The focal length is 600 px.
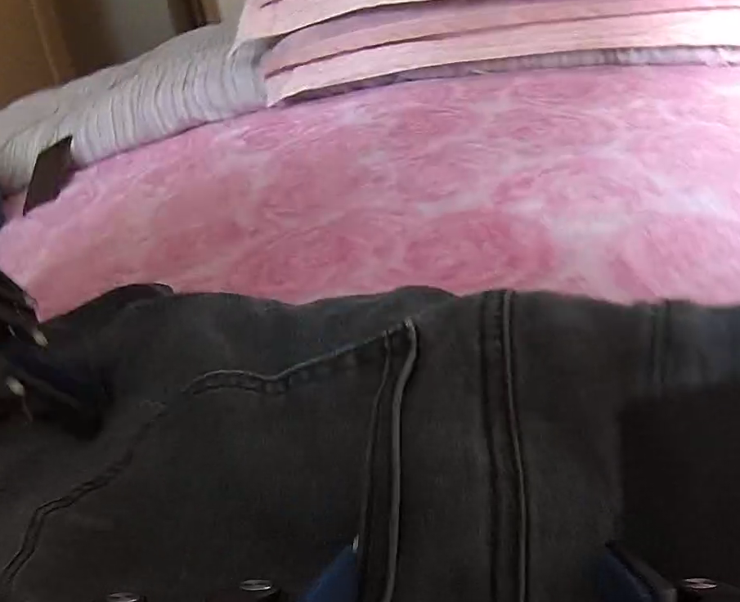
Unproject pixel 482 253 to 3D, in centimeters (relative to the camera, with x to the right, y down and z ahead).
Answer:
(6.9, -3.1, 37.6)

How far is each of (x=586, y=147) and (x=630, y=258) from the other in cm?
18.7

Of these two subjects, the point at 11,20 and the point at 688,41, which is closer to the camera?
the point at 688,41

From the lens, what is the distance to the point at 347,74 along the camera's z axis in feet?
2.484

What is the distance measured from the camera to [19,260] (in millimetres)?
646

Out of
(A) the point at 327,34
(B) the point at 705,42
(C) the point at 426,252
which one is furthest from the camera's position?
(A) the point at 327,34

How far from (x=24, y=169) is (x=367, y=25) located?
2.083ft

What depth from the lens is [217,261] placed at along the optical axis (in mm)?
466

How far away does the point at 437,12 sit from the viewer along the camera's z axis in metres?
0.690

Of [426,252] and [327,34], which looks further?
[327,34]

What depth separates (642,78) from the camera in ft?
2.068

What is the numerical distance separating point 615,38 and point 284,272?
0.520 m

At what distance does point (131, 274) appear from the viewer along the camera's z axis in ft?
1.623

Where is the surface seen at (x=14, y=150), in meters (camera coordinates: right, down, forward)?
(-0.643, -0.293, 0.935)

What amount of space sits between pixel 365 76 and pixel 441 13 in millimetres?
128

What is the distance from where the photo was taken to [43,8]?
7.078 feet

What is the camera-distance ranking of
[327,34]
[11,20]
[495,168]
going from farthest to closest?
[11,20] → [327,34] → [495,168]

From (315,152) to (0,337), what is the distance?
401 mm

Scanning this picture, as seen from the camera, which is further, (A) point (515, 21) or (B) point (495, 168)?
(A) point (515, 21)

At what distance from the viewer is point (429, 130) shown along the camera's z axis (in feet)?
1.960

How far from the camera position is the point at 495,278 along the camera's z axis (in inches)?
13.70

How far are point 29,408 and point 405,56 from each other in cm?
61.8

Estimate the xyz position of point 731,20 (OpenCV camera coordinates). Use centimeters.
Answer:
(41.5, -36.7, 59.1)
